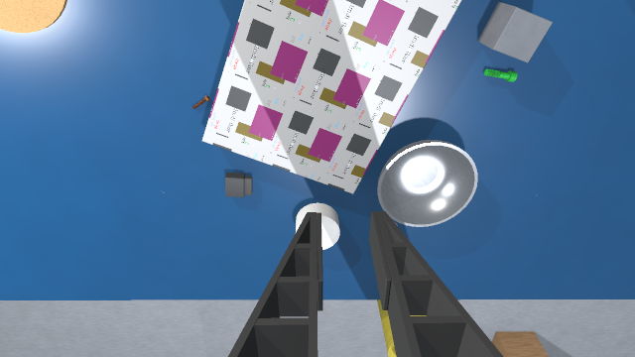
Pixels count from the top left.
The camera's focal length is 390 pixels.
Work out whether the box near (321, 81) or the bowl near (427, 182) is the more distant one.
The bowl is further.

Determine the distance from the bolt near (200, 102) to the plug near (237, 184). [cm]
About 8.9 cm.

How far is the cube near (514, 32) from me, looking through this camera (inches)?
Maybe 12.0 in.

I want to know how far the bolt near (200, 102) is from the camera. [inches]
The depth is 14.1 in.

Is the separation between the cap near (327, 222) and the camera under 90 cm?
yep

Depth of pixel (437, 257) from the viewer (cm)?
Maybe 47.0 cm.

